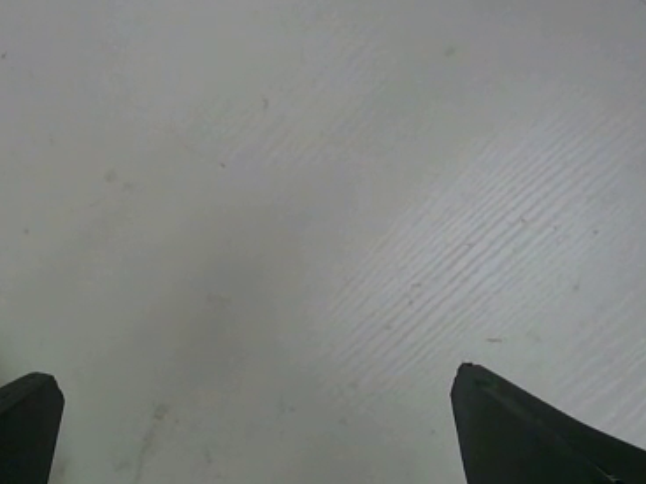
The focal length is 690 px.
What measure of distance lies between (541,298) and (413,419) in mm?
74

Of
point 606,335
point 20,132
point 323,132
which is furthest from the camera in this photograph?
point 20,132

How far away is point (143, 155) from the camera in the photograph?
0.37m

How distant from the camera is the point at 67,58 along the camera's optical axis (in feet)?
1.32

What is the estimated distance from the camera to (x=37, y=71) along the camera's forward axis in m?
0.41

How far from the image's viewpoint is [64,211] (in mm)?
377

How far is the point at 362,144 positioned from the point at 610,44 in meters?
0.11

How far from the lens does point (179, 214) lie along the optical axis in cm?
35.4

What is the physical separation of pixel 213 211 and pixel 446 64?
132 mm

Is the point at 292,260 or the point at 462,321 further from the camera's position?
the point at 292,260

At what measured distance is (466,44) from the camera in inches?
12.97

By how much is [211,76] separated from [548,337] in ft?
0.70

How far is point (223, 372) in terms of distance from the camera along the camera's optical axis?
326mm

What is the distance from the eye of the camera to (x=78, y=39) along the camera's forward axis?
40.3cm

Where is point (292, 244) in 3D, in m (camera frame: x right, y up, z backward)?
(-0.015, -0.002, -0.331)

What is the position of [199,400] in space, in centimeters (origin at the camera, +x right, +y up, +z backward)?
(-6.0, -7.7, -32.6)

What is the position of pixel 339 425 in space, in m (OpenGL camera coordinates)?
(0.007, -0.082, -0.304)

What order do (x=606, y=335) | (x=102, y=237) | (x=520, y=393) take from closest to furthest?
(x=520, y=393) → (x=606, y=335) → (x=102, y=237)

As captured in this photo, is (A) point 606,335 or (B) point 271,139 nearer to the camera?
(A) point 606,335

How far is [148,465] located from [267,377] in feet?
0.25

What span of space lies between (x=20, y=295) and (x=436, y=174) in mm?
234

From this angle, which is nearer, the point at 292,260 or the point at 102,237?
the point at 292,260

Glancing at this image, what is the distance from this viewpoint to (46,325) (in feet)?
1.19
